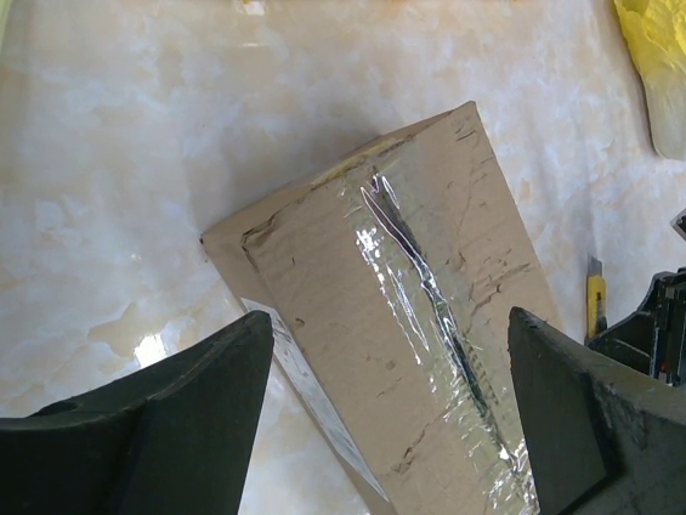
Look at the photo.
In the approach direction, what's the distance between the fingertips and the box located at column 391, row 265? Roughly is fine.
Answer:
8cm more.
